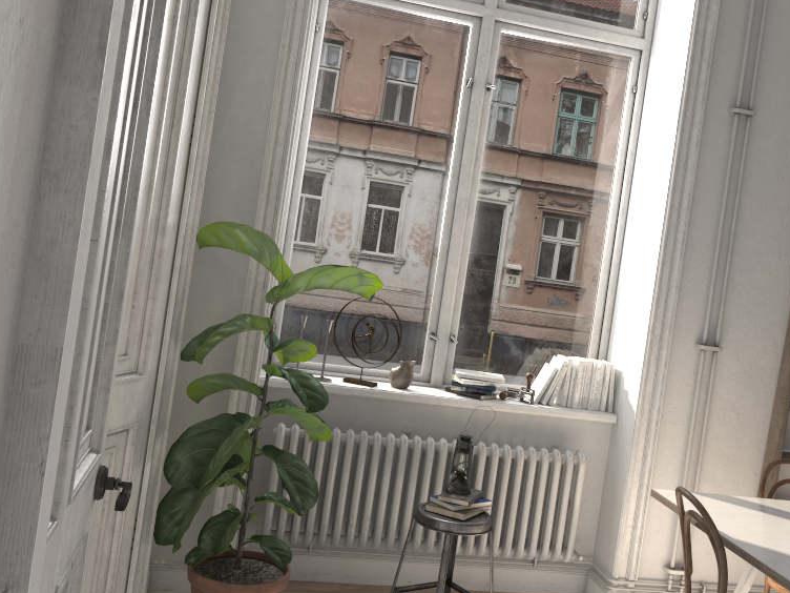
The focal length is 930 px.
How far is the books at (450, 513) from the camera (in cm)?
408.1
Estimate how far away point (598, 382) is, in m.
4.823
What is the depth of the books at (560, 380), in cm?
476.3
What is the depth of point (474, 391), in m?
4.639
